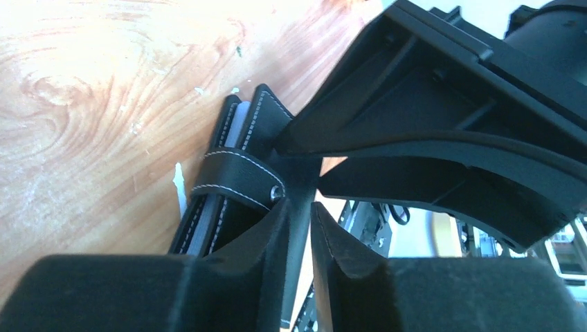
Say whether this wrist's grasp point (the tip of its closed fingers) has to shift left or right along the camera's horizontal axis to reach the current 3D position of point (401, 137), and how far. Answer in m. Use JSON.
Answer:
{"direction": "right", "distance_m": 0.039}

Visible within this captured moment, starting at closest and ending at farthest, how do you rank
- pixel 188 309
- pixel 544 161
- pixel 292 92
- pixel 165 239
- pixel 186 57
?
pixel 188 309, pixel 544 161, pixel 165 239, pixel 186 57, pixel 292 92

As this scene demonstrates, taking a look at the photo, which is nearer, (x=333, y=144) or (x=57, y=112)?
(x=57, y=112)

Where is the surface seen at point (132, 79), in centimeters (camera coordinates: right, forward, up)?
(-6.5, 11.5, 3.5)

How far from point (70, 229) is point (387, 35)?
0.142 m

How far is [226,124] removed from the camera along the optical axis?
15.0 cm

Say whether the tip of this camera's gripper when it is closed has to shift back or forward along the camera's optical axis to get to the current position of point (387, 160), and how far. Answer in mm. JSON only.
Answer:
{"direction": "forward", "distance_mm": 39}

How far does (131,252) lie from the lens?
10.7 cm

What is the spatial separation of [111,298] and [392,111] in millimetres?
117

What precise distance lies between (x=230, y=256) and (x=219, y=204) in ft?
0.132

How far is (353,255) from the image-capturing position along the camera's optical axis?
0.082 meters

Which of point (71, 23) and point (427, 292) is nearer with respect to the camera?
point (427, 292)

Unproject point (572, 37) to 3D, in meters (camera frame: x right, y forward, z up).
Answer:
(0.106, 0.115, 0.051)

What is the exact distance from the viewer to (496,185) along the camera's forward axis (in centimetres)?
15.6

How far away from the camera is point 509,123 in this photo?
9.9cm

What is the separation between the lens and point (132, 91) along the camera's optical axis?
0.115 meters

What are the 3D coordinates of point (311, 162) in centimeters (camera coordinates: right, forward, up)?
(0.7, 17.8, 0.4)

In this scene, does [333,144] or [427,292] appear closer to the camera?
[427,292]

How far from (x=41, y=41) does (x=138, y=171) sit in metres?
0.050

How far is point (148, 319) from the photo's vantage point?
0.098 ft

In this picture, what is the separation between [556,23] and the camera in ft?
0.397

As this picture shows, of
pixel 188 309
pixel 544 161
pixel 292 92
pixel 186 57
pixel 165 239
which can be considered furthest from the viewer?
pixel 292 92

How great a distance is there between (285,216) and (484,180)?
11.4 centimetres

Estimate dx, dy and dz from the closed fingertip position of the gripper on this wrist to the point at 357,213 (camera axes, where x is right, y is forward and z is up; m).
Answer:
(0.060, 0.153, -0.026)

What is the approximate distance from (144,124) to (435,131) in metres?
0.110

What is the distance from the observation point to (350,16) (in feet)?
1.189

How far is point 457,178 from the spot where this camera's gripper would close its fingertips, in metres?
0.094
